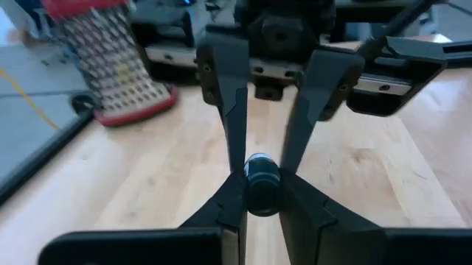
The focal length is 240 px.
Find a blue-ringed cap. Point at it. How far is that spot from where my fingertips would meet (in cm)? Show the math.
Where the fingertips would meet: at (260, 176), depth ≈ 11.0 cm
Blue-ringed cap: at (262, 179), depth ≈ 9.3 cm
Forward = object depth - fingertip depth = 9.3 - 11.0 = -1.7 cm
Right of the fingertips ≈ -0.1 cm
Down from the fingertips ≈ -0.2 cm
Distance = sqrt(forward^2 + right^2 + down^2) = sqrt((-1.7)^2 + (-0.1)^2 + (-0.2)^2) = 1.7 cm
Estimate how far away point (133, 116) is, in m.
0.420
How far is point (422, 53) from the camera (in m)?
0.123
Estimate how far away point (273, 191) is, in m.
0.093
